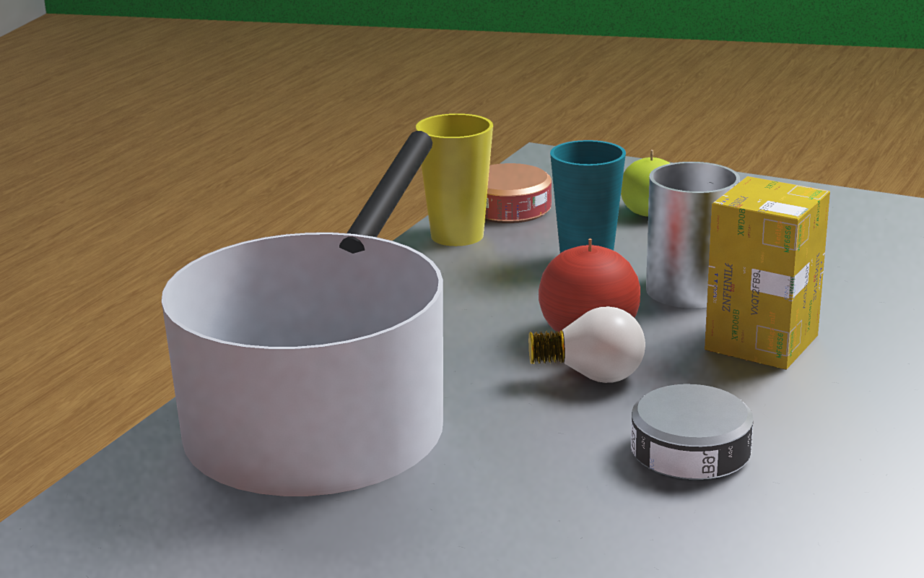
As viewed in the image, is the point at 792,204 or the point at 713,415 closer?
the point at 713,415

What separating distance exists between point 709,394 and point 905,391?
17.6 cm

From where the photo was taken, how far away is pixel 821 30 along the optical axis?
4524 mm

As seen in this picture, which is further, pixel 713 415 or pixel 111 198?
pixel 111 198

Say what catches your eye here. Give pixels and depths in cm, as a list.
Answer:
- pot (311, 391): 99.7 cm
- can (691, 432): 103.0 cm

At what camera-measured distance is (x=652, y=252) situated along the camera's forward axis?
1296 mm

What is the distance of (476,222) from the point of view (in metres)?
1.424

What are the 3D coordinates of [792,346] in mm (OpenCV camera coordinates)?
(261, 45, 1183)

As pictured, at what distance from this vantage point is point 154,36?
480.9 cm

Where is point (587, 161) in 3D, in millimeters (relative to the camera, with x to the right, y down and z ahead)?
(115, -117, 1374)

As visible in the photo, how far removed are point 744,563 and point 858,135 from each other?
299.2 centimetres

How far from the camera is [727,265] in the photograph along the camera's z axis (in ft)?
3.865

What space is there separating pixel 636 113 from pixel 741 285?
2842 mm

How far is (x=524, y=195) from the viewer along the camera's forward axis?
1464mm

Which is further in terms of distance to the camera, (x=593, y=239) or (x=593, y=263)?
(x=593, y=239)

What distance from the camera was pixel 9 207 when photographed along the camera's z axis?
11.303 feet

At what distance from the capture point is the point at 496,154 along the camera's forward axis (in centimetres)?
369.9

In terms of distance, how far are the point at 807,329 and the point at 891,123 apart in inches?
110.36
